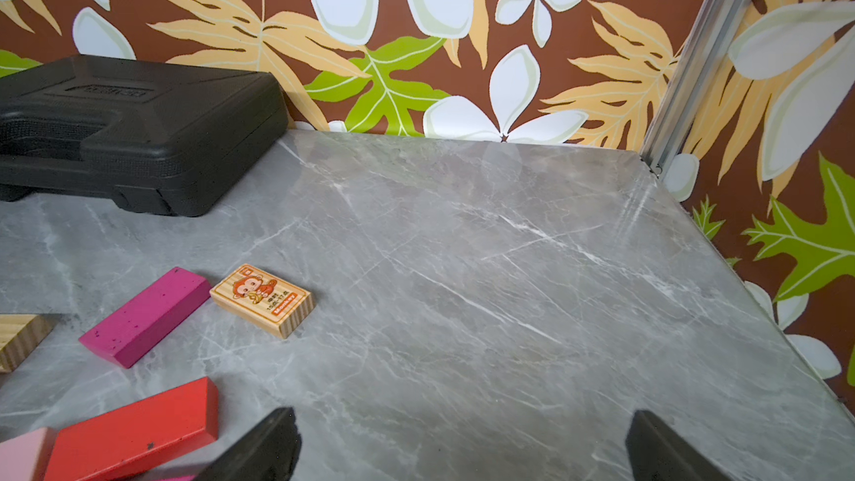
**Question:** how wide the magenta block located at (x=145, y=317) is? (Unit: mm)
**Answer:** 32 mm

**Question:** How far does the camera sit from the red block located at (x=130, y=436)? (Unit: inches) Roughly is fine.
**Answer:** 6 in

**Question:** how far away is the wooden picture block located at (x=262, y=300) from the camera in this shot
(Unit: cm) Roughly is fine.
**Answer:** 22 cm

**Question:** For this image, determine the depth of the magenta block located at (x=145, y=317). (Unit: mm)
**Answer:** 205 mm

